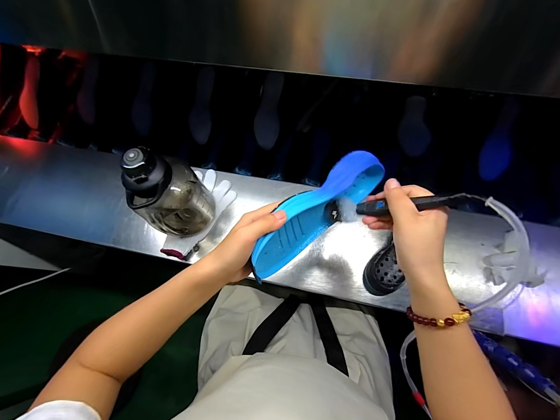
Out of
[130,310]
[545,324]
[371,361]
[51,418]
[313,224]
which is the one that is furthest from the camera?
[545,324]

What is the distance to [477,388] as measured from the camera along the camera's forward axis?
23.9cm

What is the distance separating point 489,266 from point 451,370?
13.98 inches

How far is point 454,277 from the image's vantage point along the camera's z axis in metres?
0.501

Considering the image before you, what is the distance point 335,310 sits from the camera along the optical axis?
21.70 inches

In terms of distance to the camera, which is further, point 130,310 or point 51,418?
point 130,310

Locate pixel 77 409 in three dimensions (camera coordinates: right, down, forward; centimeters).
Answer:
(-17.2, 16.9, 20.6)

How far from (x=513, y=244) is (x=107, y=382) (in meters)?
0.725

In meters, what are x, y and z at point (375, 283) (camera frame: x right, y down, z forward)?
(0.186, 0.142, 0.473)

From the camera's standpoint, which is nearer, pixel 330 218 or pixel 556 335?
pixel 330 218

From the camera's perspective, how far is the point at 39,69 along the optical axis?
77.4 cm

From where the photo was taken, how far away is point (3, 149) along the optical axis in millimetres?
761

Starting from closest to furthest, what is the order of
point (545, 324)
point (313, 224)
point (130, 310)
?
point (130, 310)
point (313, 224)
point (545, 324)

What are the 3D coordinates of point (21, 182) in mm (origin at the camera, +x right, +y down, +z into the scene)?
(-677, -73, 635)

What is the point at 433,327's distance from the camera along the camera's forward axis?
252 mm

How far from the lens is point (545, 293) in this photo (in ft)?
1.571

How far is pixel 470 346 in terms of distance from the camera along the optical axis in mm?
249

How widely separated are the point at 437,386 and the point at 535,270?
40.9 centimetres

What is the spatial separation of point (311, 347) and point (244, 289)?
8.90 inches

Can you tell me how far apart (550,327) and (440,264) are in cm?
45.1

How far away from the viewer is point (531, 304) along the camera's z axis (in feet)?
1.569

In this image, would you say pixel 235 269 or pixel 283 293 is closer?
pixel 235 269

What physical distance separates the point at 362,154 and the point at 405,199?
104 millimetres
